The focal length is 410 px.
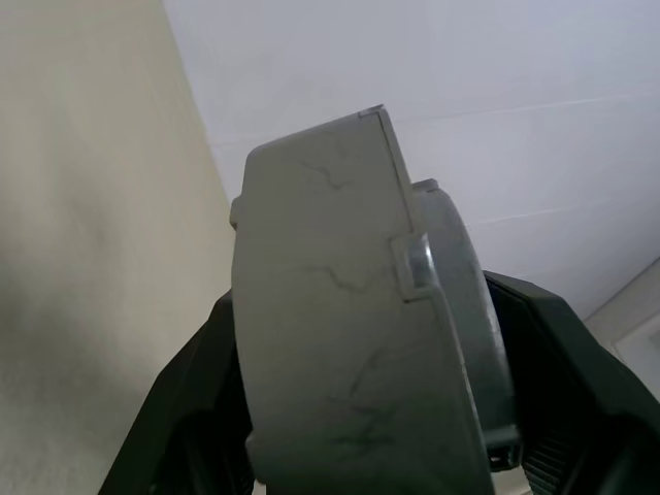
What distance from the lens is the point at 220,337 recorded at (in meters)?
0.070

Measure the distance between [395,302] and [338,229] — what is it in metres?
0.015

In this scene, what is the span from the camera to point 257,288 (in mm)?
65

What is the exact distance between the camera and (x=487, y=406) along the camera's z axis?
6.3 centimetres

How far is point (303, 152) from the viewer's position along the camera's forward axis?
0.079 metres

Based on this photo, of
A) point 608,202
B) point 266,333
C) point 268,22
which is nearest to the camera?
point 266,333

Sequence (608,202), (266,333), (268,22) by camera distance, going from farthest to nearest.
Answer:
1. (608,202)
2. (268,22)
3. (266,333)

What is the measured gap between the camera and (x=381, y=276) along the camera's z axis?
0.203 feet

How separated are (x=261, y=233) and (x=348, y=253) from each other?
0.016 m

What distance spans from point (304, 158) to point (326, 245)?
21 mm

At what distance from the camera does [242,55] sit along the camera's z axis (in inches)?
20.25

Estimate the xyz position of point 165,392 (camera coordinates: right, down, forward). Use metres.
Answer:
(-0.025, 0.022, 0.062)

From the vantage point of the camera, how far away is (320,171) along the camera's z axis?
75 mm

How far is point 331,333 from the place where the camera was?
0.060 m

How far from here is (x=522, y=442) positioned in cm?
6.4

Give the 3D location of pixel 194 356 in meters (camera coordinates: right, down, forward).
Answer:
(-0.022, 0.018, 0.067)

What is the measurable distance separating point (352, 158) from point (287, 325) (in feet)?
0.108

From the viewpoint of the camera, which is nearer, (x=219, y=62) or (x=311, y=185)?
(x=311, y=185)

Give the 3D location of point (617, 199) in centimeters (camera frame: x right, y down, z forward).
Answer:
(59.6, -10.4, 83.4)

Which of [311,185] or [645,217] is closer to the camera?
[311,185]

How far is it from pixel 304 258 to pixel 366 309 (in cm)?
1.3

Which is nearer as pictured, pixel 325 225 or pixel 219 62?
pixel 325 225
